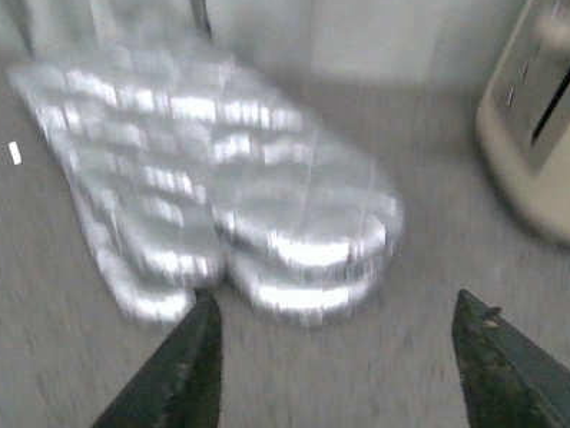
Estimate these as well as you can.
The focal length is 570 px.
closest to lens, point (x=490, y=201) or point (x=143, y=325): Point (x=143, y=325).
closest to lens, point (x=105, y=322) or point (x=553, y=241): Point (x=105, y=322).
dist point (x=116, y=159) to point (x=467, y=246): 0.231 m.
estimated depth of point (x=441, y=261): 0.366 m.
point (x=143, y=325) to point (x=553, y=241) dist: 0.266 m.
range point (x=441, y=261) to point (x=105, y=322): 0.207 m.
